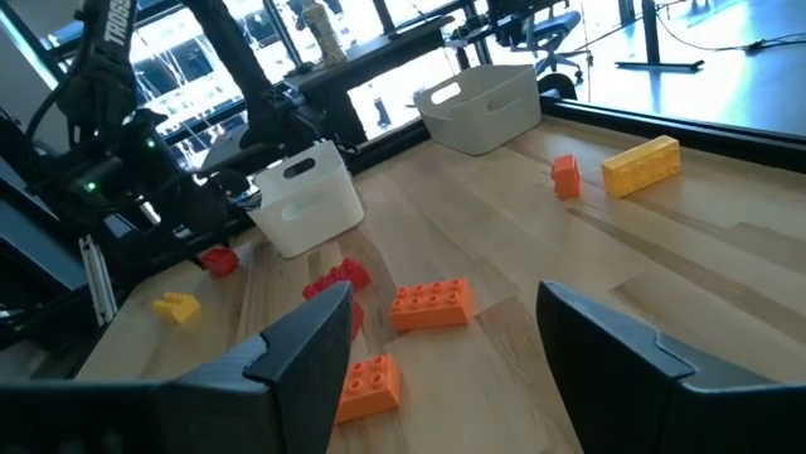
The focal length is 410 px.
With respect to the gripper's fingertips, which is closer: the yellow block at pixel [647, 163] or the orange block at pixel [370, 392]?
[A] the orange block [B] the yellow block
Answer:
[A] the orange block
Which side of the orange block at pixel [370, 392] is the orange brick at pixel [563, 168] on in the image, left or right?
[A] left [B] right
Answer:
[B] right
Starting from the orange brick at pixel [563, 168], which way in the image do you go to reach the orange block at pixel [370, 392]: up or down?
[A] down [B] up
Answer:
[A] down
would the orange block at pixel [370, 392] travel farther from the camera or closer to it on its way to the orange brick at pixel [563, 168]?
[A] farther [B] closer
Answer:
[A] farther
